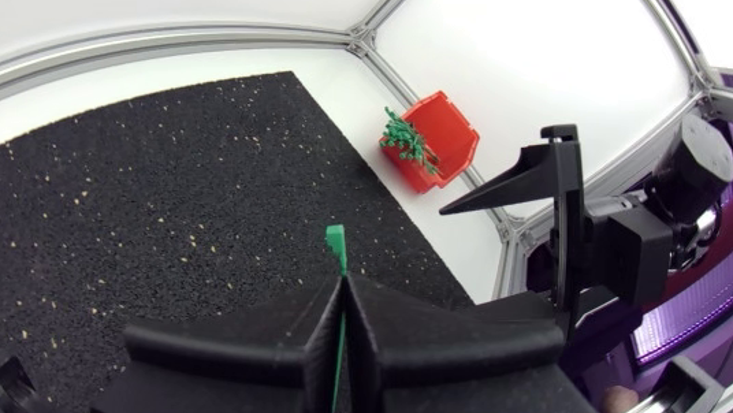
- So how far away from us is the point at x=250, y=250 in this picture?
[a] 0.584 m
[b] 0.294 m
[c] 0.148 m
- [b]
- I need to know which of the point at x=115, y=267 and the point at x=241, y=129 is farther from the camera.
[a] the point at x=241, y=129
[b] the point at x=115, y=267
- [a]
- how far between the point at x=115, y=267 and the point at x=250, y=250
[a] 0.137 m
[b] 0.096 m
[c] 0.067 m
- [a]
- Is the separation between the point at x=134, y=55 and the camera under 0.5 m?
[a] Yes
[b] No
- [a]
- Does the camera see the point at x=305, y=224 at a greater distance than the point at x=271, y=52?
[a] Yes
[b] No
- [b]
